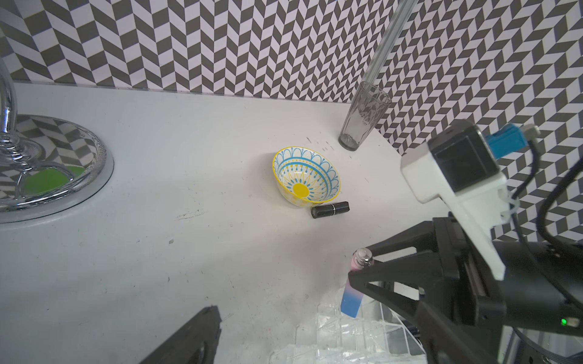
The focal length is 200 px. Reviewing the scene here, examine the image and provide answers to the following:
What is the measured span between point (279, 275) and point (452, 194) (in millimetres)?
230

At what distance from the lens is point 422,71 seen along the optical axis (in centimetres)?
59.7

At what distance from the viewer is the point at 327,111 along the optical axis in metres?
0.647

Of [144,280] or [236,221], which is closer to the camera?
[144,280]

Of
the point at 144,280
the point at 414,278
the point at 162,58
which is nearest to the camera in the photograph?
the point at 414,278

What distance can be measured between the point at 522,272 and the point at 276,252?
25.4 cm

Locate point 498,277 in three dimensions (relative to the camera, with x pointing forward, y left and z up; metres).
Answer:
(0.132, -0.122, -0.049)

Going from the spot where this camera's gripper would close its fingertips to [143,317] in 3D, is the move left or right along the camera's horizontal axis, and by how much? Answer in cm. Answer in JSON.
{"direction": "left", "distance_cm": 17.0}

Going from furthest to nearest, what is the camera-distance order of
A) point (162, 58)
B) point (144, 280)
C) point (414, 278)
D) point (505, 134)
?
point (162, 58), point (144, 280), point (414, 278), point (505, 134)

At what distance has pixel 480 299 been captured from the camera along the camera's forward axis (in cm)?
12.0

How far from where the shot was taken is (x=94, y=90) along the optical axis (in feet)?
1.174

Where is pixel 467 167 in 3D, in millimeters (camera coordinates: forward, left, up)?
(115, -89, 15)

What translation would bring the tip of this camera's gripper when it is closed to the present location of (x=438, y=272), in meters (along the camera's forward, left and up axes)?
(0.046, -0.088, 0.001)

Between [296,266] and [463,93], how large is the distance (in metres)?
0.599

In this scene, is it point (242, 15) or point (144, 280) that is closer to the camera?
point (144, 280)

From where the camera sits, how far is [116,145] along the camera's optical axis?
30.9 centimetres

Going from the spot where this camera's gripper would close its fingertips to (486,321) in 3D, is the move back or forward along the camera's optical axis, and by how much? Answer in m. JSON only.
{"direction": "forward", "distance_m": 0.027}

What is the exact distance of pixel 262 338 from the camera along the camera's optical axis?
23.3cm

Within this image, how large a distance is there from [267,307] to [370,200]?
0.303m

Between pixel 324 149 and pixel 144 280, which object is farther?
pixel 324 149

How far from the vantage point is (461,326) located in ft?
0.458

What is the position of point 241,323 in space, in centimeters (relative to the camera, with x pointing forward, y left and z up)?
(23.5, 7.9, -13.8)

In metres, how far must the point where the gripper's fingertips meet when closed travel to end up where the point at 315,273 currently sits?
0.218

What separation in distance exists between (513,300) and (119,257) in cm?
36.0

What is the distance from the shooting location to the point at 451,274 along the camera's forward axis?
5.41 inches

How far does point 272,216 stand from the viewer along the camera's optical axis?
336mm

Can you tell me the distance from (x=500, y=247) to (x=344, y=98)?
0.669 m
